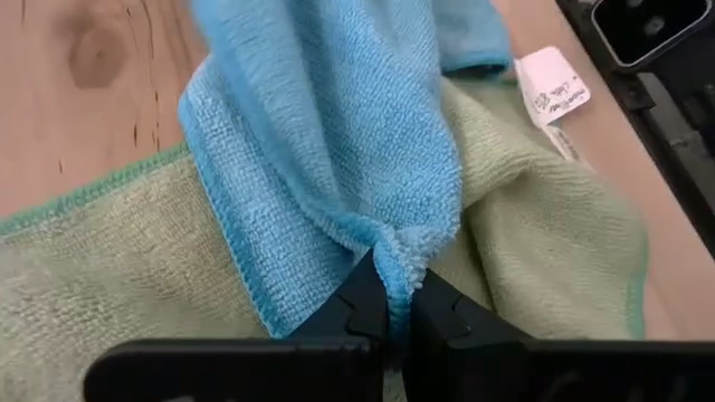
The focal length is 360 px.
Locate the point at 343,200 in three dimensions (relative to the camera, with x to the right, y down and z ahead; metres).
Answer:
(-0.005, -0.001, 0.118)

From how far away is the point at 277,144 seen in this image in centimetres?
11.3

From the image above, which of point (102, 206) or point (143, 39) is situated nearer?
point (102, 206)

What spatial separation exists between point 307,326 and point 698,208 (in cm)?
23.9

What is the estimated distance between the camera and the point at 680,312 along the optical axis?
16.6cm

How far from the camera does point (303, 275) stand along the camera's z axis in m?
0.108

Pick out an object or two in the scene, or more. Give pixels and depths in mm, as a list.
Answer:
- green towel (112, 257): 108 mm

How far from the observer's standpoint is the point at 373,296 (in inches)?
2.84

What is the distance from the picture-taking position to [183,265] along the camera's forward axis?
0.367 ft

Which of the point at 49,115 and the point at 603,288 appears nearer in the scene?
the point at 49,115

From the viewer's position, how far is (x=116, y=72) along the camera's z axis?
13.0 centimetres

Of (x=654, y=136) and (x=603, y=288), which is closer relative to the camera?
(x=603, y=288)

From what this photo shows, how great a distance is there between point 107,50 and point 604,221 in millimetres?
203

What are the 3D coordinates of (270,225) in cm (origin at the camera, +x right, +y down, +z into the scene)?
(-2.7, 0.6, 11.1)

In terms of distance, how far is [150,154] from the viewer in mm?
123

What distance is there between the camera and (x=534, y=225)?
0.142 metres

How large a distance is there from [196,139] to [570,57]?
0.215 metres

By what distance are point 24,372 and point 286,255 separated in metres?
0.071
